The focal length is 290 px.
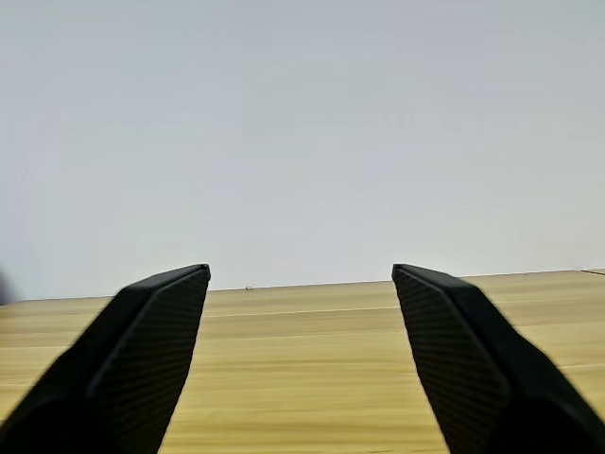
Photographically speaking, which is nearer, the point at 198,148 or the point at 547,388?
the point at 547,388

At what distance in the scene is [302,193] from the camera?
0.647 metres

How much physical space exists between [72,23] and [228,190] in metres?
0.496

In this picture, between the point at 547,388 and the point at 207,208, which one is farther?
the point at 207,208

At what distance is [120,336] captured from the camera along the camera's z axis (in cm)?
5.9

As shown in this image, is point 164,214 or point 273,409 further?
point 164,214

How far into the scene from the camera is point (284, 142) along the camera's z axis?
0.628 m

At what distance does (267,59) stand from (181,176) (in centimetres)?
31.1

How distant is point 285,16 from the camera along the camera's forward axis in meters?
0.579

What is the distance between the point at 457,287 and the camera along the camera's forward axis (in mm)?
72

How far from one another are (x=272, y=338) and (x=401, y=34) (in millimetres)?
625

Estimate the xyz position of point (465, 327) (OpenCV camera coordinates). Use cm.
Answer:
(3.5, 1.8, 6.2)

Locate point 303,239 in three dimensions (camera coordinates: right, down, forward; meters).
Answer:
(0.004, -0.012, 0.668)

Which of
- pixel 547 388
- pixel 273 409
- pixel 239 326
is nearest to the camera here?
pixel 547 388

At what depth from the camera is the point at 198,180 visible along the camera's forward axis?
656 millimetres

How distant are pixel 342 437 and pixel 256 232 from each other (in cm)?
50.0

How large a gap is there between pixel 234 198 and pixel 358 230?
0.963ft

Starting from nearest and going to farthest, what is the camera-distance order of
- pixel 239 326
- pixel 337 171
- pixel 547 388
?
pixel 547 388 < pixel 239 326 < pixel 337 171

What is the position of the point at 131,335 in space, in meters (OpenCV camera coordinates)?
(-0.036, 0.019, 0.061)

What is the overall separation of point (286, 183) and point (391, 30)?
36.7 cm

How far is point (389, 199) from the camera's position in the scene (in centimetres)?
63.9

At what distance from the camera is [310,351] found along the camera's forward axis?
0.375 metres

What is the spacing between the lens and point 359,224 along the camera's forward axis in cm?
65.4
